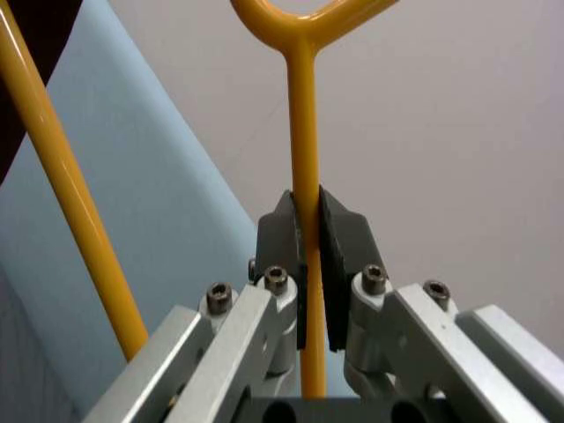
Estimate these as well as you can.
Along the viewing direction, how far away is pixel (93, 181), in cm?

55.3

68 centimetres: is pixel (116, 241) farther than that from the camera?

no

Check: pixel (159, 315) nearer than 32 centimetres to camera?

no

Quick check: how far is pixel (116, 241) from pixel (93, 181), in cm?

10.4

